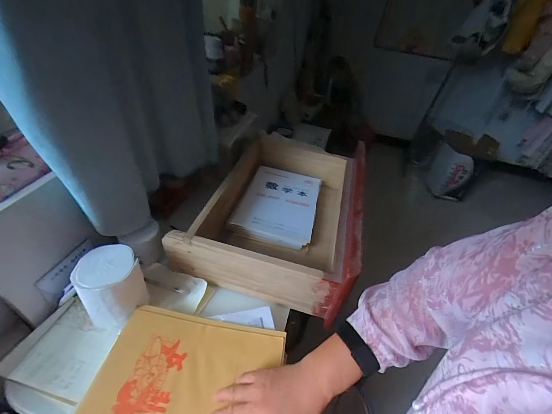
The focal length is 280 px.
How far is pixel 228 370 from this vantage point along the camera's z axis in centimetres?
43.0

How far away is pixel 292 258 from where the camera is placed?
0.64m

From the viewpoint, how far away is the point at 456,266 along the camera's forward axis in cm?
31.2

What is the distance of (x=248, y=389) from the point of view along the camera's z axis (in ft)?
1.18

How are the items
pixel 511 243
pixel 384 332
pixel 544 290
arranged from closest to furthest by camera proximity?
pixel 544 290 → pixel 511 243 → pixel 384 332

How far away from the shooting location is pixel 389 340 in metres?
0.34

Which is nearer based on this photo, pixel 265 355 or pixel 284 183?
pixel 265 355

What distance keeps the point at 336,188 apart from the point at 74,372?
0.70 metres

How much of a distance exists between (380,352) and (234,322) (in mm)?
250

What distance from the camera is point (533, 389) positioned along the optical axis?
182mm

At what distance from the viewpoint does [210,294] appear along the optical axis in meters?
0.56

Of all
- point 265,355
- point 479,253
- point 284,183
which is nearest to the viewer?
point 479,253

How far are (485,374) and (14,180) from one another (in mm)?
587

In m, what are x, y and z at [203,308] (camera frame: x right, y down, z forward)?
(-0.144, 0.200, 0.549)

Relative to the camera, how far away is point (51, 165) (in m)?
0.38

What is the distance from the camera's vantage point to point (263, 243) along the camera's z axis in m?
0.65

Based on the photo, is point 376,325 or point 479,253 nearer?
point 479,253

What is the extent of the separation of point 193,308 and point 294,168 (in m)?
0.48

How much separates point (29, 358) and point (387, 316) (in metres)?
0.53

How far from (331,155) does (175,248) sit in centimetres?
49.4

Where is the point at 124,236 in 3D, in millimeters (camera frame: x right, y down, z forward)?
(-294, 58, 535)

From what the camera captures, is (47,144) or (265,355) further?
(265,355)

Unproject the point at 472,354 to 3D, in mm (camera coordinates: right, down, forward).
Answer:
(163, 122, 229)
